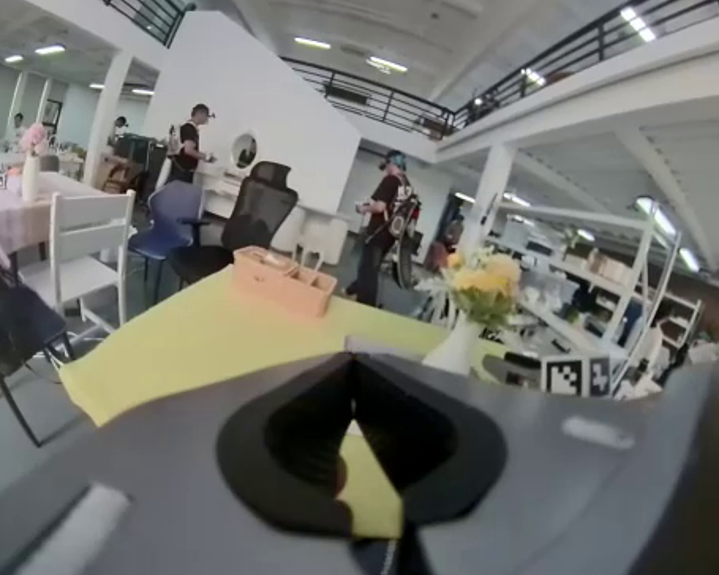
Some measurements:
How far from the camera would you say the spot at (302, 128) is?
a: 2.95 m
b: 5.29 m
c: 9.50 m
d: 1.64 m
a

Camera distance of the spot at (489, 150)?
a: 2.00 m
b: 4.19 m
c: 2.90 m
c

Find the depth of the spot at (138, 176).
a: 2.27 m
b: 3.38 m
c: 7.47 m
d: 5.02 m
a

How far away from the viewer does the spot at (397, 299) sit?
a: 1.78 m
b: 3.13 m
b

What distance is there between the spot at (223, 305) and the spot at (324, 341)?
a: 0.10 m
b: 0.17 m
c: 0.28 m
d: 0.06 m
c

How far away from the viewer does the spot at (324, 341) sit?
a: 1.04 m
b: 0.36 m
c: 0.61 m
c

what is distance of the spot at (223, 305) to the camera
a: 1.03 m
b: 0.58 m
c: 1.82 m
b

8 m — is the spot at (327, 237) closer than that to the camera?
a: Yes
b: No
a

